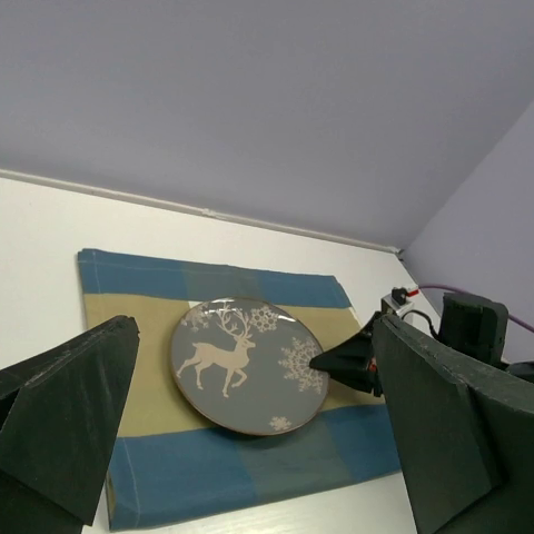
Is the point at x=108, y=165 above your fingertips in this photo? yes
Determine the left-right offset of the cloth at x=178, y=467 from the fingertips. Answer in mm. 89 to the left
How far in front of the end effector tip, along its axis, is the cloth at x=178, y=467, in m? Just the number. 0.042
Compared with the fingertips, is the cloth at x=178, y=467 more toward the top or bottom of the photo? bottom
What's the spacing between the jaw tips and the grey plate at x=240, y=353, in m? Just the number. 0.449
